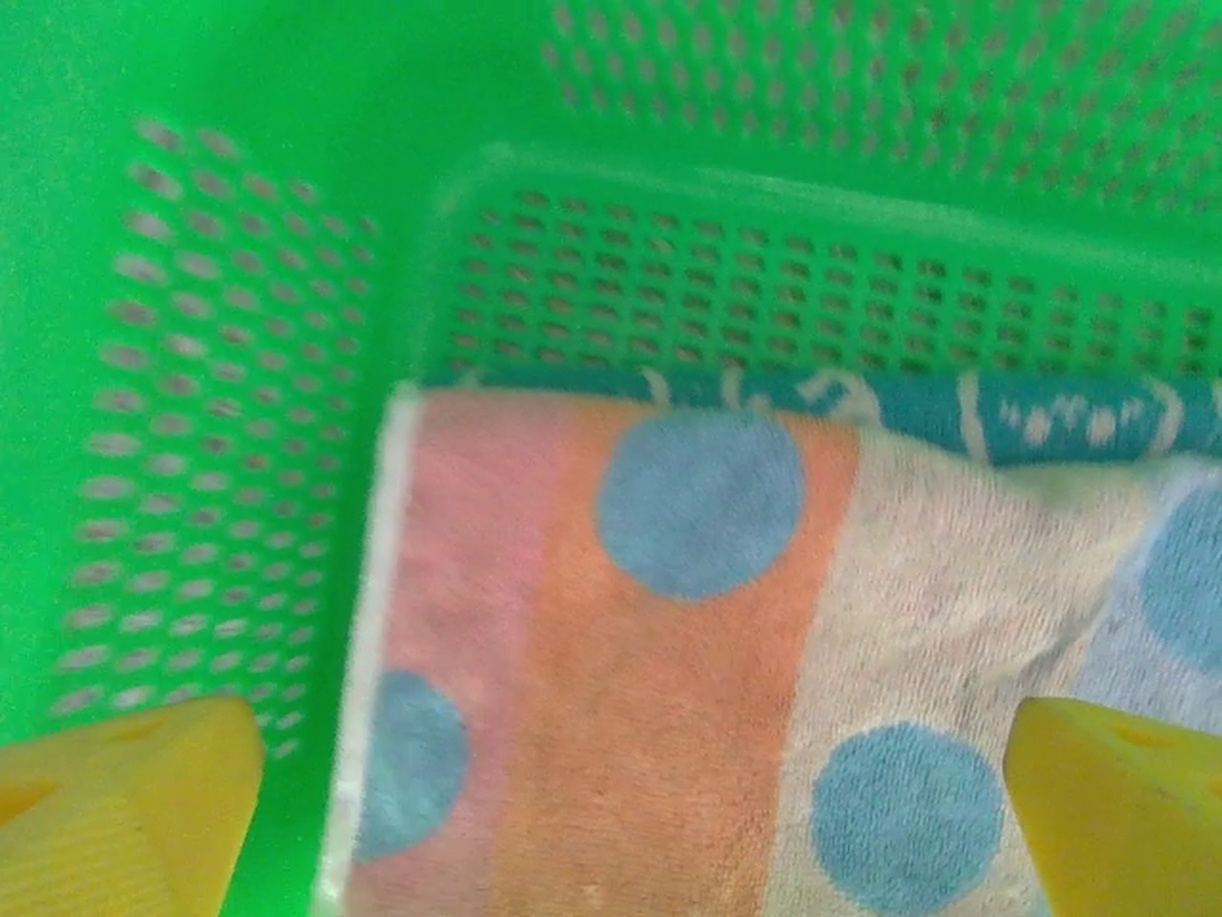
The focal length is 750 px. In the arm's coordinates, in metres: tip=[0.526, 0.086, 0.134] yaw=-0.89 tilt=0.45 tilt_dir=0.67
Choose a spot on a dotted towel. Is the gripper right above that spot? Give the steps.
Dotted towel: at (707, 631)
Where the gripper would land: (630, 625)
Gap right in the picture ≈ 0.017 m
Gap up in the picture ≈ -0.002 m
Picture right, in the arm's axes = (cos(yaw), sin(yaw)) = (cos(-0.89), sin(-0.89)) = (0.629, -0.777)
Picture up, in the arm's axes = (-sin(yaw), cos(yaw)) = (0.777, 0.629)
Move = gap right · picture right + gap up · picture up = 0.017 · (0.629, -0.777) + (-0.002) · (0.777, 0.629) = (0.009, -0.014) m
Goal = tip + move = (0.526, 0.086) + (0.009, -0.014) = (0.535, 0.072) m
Length of the move = √(0.009² + (-0.014)²) = 0.017 m
Lined up (within 0.02 m)? 0.017 < 0.02, so yes
